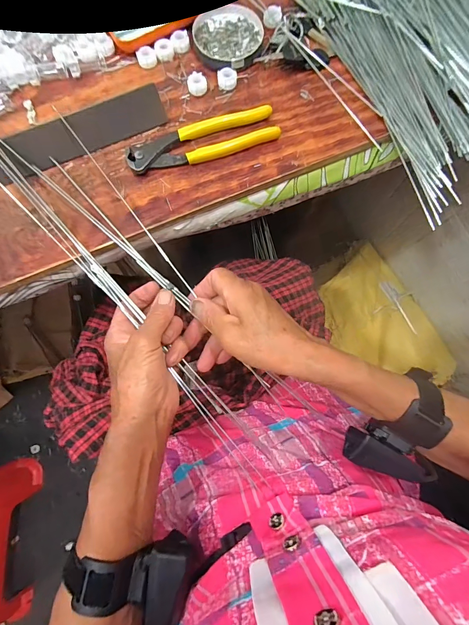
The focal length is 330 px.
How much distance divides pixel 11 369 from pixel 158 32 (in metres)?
0.99

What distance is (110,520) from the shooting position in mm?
259

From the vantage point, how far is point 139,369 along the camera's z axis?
0.886 feet

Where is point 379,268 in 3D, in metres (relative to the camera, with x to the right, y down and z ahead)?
(0.460, -0.139, 1.037)

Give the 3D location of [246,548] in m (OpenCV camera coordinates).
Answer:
(0.010, 0.196, 0.272)

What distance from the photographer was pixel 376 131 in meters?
0.38

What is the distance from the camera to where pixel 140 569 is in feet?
0.87

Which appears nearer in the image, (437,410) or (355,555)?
(355,555)

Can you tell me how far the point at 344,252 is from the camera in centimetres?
108.8

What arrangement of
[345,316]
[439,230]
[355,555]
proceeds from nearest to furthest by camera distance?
[355,555] < [439,230] < [345,316]

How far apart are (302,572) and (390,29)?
54.3 centimetres

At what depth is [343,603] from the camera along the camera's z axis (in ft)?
0.61

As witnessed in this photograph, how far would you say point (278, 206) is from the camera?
1.595 ft

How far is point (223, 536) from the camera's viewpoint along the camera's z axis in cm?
29.9

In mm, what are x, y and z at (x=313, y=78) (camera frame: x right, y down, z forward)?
(93, -276, 385)

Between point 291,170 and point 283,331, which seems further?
point 291,170

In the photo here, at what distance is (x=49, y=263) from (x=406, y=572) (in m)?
0.38

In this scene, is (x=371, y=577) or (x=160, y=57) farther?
(x=160, y=57)

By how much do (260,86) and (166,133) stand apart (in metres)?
0.12

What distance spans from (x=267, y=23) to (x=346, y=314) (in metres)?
0.69

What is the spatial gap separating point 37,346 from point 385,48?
1.10 m

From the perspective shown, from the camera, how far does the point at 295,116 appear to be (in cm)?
37.1

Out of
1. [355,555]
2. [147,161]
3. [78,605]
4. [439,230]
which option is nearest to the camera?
[355,555]
